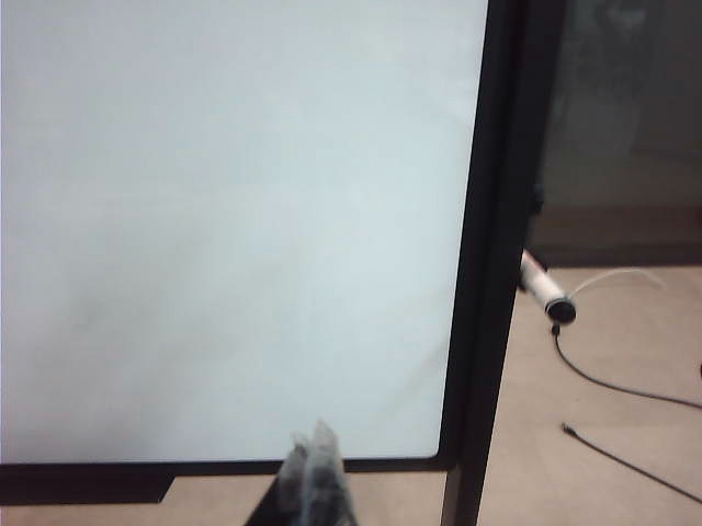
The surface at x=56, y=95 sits 10.8 inches from the camera.
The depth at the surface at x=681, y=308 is 74.0 inches.
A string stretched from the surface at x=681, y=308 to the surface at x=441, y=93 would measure 78.8 inches.
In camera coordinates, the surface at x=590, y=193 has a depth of 78.9 inches.
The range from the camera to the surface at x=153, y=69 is 10.6 inches.
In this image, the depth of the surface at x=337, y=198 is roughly 12.0 inches.
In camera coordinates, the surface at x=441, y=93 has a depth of 10.9 inches.
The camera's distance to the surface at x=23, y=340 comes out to 13.6 inches.
